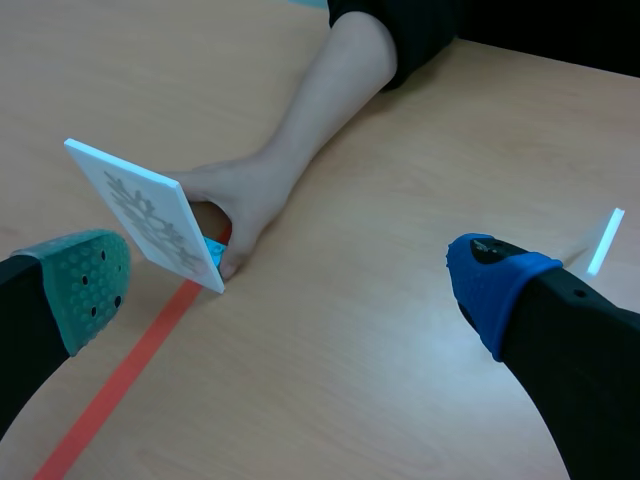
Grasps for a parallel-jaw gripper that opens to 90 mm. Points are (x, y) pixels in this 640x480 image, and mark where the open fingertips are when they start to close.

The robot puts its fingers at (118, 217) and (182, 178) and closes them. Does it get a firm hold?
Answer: Yes

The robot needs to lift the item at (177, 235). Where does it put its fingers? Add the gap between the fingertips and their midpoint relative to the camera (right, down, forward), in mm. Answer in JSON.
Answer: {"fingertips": [[99, 204], [133, 161]], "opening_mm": 43, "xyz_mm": [-152, -40, 282]}

